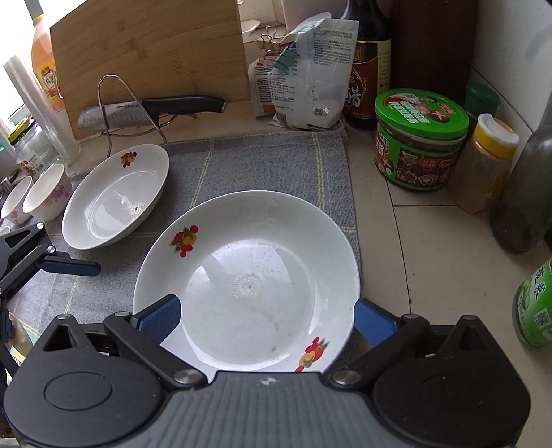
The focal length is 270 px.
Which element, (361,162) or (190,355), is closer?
(190,355)

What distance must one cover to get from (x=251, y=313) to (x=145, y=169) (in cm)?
27.3

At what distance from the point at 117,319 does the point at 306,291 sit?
143 mm

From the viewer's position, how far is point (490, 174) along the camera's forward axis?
193 mm

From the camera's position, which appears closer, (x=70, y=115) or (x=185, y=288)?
(x=185, y=288)

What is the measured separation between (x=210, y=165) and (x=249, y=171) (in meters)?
0.058

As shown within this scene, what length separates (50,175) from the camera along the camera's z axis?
1.193 feet

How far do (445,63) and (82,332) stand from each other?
1.286 feet

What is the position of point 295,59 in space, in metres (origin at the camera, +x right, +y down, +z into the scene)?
(0.025, -0.200, 0.284)

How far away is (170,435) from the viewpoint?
0.034 metres

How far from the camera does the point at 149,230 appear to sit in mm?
291

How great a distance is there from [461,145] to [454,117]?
0.030 m

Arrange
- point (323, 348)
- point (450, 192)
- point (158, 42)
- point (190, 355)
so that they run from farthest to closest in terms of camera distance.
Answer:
point (158, 42), point (450, 192), point (190, 355), point (323, 348)

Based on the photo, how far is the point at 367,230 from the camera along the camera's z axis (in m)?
0.246

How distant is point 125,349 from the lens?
0.065 meters

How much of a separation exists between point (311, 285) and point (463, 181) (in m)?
0.192

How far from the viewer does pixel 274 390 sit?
50 mm

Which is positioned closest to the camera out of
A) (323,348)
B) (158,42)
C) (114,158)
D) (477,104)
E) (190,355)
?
(323,348)

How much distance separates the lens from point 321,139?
0.321m

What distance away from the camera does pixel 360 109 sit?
1.024 ft

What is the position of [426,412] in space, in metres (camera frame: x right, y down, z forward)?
(0.031, 0.037, 0.038)

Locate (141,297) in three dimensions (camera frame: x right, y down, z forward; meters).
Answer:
(-0.105, 0.056, 0.186)

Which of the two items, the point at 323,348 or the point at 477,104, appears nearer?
the point at 323,348
